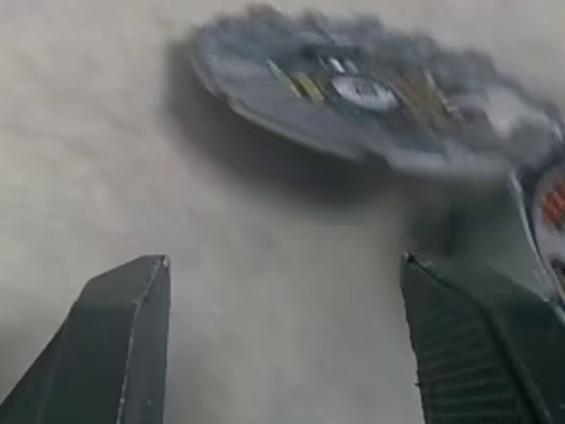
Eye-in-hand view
Please determine whether the point at column 241, row 150 is closer to the camera than the point at column 298, row 129. Return a boolean.
False
The point at column 241, row 150 from the point at column 393, row 53, distance in inches?
About 2.2 inches
please estimate depth for the point at column 393, row 53
(Unit: inches)
About 8.4 inches
From the camera, how far is the point at column 299, row 174 in inches?
About 7.4 inches
